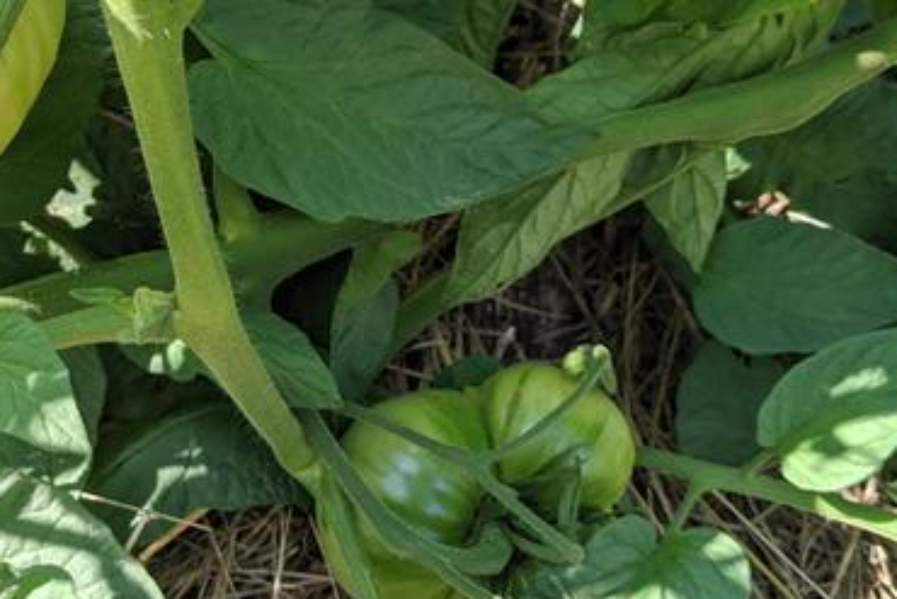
[request] How wide does the hand have to open to take the green leaf at <357, 112>?
[reply] ~2.2 inches
